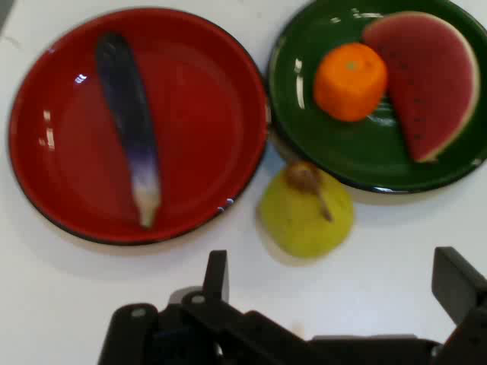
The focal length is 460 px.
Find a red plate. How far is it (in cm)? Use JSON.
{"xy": [202, 79], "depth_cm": 47.2}
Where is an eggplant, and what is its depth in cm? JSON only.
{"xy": [122, 85], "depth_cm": 42.8}
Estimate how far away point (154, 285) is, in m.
0.41
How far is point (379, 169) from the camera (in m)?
0.42
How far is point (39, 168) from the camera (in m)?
0.44
